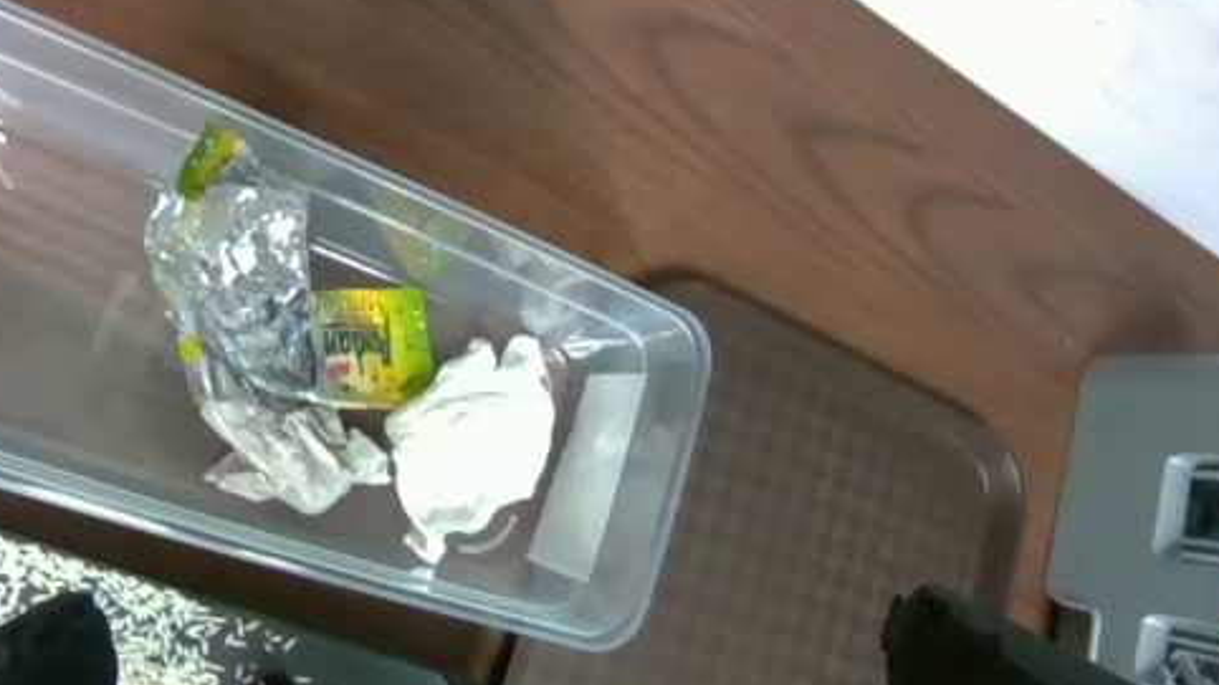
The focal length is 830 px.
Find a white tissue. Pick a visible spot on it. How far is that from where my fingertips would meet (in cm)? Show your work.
Where the fingertips would meet: pixel (486, 633), depth ≈ 9.5 cm
White tissue: pixel (469, 433), depth ≈ 35.2 cm
Forward = object depth − fingertip depth = 35.2 − 9.5 = 25.7 cm
Right of the fingertips ≈ -1.0 cm
Down from the fingertips ≈ 0.5 cm
Straight-line distance = √(forward² + right² + down²) = √(25.7² + (-1.0)² + 0.5²) = 25.7 cm
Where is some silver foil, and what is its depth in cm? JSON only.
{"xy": [226, 238], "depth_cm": 27.5}
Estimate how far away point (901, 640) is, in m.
0.094
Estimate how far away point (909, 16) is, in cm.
50.5
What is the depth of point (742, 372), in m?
0.445
